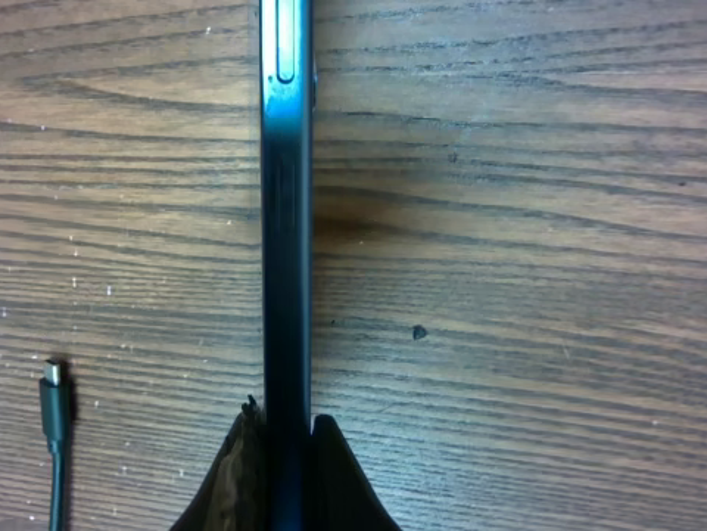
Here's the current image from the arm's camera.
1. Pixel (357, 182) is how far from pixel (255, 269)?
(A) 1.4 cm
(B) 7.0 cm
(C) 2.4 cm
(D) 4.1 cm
(D) 4.1 cm
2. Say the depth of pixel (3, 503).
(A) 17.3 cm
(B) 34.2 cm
(A) 17.3 cm
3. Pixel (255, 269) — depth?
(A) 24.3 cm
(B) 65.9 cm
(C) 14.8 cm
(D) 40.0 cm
(C) 14.8 cm
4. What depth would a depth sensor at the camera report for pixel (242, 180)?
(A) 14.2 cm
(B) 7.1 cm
(A) 14.2 cm
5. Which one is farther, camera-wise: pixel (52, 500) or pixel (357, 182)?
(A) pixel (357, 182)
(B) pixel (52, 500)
(B) pixel (52, 500)
